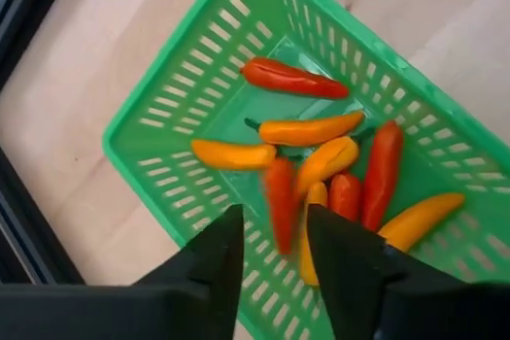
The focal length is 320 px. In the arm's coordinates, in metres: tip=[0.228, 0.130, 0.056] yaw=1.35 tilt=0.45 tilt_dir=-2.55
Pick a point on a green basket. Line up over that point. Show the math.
Green basket: pixel (154, 97)
Where the gripper would land: (298, 202)
Offset right in the picture ≈ -0.062 m
Offset up in the picture ≈ 0.051 m
Picture right, in the arm's axes = (cos(yaw), sin(yaw)) = (cos(1.35), sin(1.35)) = (0.219, 0.976)
Picture up, in the arm's axes = (-sin(yaw), cos(yaw)) = (-0.976, 0.219)
Move = offset right · picture right + offset up · picture up = -0.062 · (0.219, 0.976) + 0.051 · (-0.976, 0.219) = (-0.063, -0.049) m
Target = tip + move = (0.228, 0.130) + (-0.063, -0.049) = (0.165, 0.081) m
Distance to move = √((-0.063)² + (-0.049)²) = 0.080 m
Lined up before the move (within 0.02 m)? 0.080 ≥ 0.02, so no
